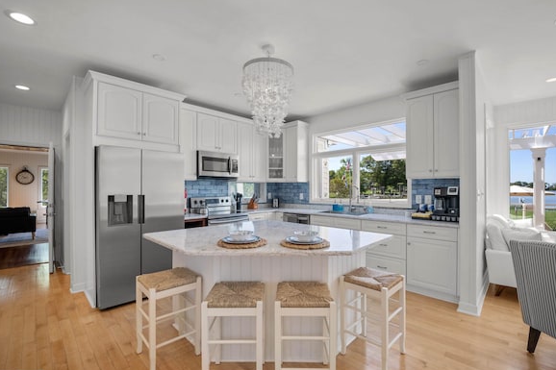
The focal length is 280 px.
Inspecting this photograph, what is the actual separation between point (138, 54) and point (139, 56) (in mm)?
43

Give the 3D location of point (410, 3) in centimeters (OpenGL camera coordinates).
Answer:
(98, 134, -205)

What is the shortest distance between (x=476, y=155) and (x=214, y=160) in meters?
3.41

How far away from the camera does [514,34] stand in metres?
2.41

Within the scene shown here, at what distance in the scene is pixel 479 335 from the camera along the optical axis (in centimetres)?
235

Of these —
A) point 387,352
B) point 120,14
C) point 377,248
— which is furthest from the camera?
point 377,248

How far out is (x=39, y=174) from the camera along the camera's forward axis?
9.72 metres

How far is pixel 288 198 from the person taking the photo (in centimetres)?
570

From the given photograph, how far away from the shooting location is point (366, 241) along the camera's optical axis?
2.06m

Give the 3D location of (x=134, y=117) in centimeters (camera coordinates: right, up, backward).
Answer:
(-167, 78, -328)

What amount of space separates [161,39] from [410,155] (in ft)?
10.4

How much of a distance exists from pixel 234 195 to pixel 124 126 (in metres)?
2.32

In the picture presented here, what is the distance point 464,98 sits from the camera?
2.82 meters

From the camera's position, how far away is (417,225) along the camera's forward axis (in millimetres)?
3319

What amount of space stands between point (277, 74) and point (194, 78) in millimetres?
1501

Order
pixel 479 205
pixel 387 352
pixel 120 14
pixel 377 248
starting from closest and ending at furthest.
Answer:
pixel 387 352, pixel 120 14, pixel 479 205, pixel 377 248

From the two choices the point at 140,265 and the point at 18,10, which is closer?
the point at 18,10

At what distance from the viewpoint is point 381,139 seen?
177 inches

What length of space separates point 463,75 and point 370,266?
2.49 m

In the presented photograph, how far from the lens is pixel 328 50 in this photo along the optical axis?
276cm

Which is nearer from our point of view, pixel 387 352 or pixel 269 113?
pixel 387 352

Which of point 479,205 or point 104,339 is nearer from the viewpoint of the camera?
point 104,339

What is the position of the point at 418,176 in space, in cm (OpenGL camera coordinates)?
(183, 11, -358)
